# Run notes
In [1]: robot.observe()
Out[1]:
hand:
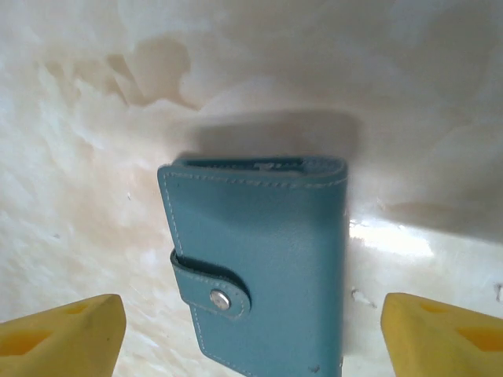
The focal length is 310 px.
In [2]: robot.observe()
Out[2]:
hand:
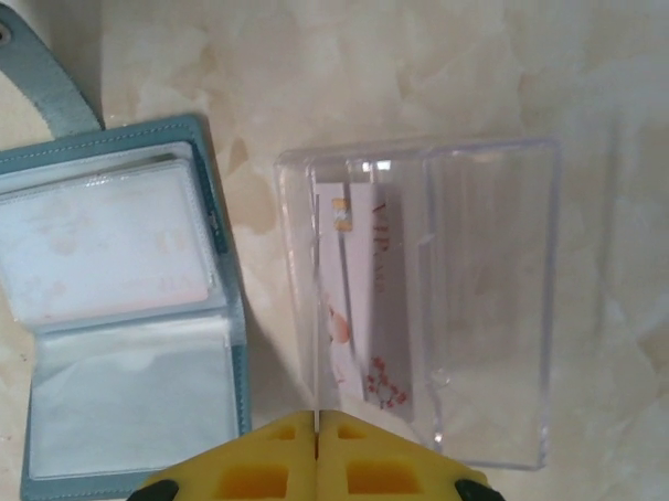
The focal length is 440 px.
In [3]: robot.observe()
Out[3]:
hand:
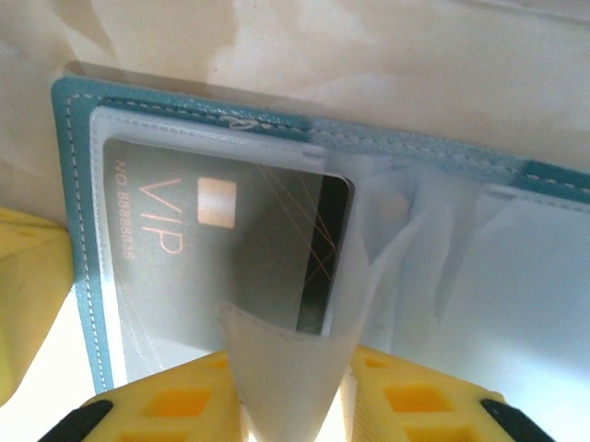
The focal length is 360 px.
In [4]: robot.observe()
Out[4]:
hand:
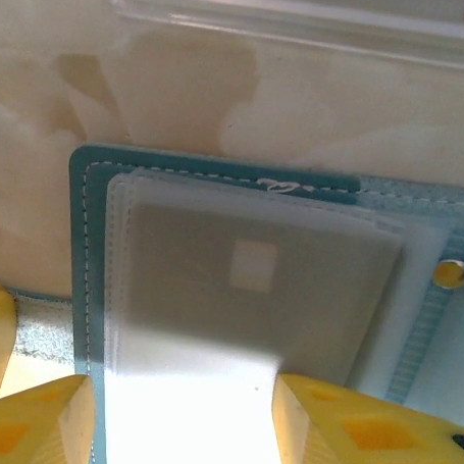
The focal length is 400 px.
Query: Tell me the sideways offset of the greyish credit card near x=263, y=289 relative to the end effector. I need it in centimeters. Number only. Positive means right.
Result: 1.7
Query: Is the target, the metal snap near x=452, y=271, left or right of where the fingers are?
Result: right
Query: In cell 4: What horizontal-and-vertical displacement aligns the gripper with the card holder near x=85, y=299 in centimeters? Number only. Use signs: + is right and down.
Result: [-2.4, -1.7]
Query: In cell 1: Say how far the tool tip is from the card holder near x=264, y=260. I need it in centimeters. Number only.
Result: 2.0
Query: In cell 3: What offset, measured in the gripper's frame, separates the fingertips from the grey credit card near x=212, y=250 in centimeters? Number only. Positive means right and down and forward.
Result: [-2.0, -3.1, 0.5]
